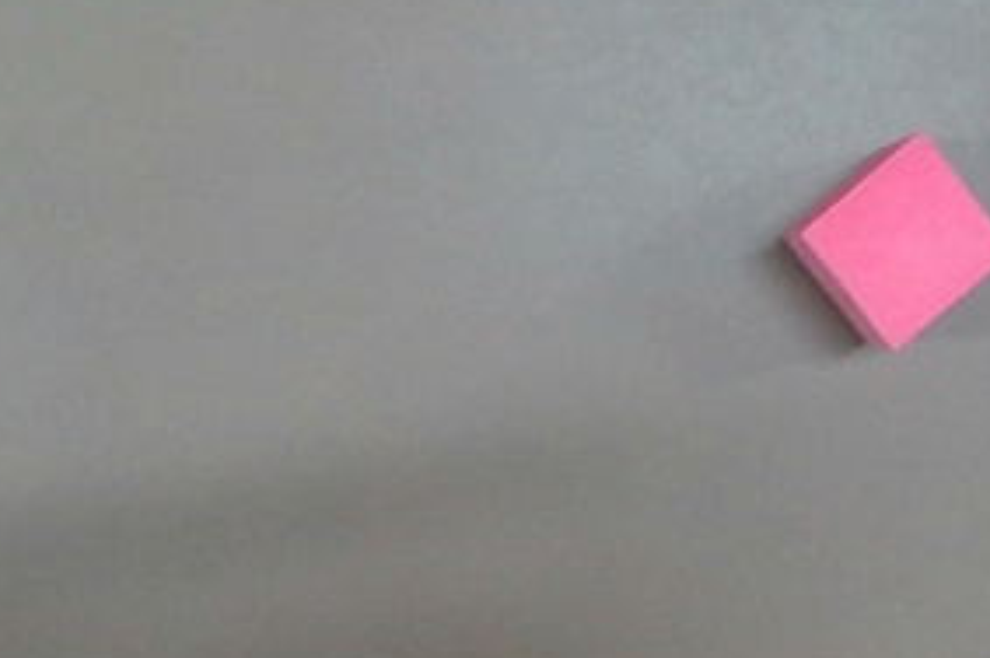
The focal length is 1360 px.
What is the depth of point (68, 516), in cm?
60.6
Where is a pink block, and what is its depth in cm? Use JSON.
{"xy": [897, 246], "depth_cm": 51.3}
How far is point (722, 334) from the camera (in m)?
0.58
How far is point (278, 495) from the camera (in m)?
0.60
